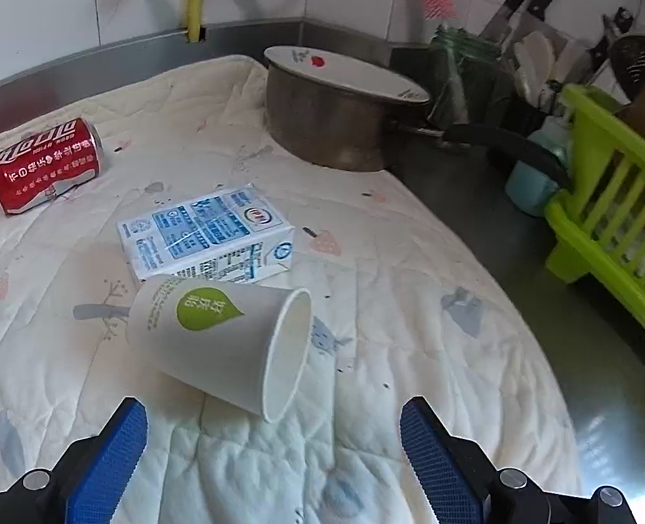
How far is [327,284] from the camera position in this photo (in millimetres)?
279

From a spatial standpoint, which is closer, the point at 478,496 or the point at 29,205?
the point at 478,496

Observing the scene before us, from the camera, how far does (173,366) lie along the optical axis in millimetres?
178

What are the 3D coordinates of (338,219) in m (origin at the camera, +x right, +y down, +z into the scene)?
(0.014, -0.037, 0.337)

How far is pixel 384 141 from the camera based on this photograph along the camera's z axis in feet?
1.250

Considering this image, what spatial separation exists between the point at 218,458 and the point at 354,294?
0.489ft

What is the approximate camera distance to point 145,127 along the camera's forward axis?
41.0 cm

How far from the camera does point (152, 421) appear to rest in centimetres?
18.5

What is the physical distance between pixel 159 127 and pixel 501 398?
1.469 feet

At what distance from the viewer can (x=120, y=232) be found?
0.228m

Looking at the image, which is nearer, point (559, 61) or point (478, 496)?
point (478, 496)

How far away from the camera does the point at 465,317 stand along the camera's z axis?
279mm

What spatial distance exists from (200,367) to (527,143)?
332 mm

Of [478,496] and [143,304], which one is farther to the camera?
[143,304]

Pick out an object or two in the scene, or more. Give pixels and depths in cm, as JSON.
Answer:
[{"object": "red soda can", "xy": [45, 166], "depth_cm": 27.2}, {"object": "quilted mat", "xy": [246, 501], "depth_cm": 16.3}, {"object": "white paper cup", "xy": [227, 345], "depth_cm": 16.1}, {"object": "blue-and-white carton", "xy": [205, 238], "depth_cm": 23.5}, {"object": "lidded metal pot", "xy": [334, 106], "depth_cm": 34.7}]

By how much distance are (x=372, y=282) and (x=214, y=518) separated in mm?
196

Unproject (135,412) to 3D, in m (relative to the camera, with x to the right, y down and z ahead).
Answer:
(-0.052, 0.042, 0.093)

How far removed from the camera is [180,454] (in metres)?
0.176
